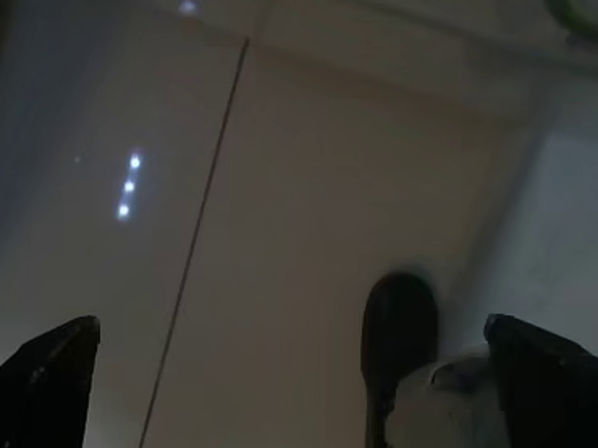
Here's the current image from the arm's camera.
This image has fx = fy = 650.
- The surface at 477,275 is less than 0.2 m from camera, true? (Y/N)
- N
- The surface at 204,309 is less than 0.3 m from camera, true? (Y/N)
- N
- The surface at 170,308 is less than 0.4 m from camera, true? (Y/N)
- N
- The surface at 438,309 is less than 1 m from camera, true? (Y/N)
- Y
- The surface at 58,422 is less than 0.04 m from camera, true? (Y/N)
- N
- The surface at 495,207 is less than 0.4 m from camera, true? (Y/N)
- N
